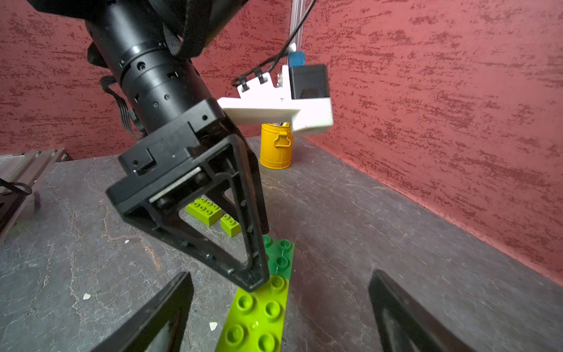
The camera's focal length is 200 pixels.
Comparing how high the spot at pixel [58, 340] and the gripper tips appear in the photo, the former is lower.
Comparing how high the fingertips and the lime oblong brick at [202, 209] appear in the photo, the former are lower.
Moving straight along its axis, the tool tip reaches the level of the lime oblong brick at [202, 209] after 22.2 centimetres.
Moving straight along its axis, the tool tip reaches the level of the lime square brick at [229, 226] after 19.1 centimetres.
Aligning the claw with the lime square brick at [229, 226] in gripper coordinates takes 8.3 centimetres left and 13.3 centimetres down.
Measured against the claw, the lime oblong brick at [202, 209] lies left.
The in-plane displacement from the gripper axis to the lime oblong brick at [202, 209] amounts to 13.7 centimetres left and 12.4 centimetres down.
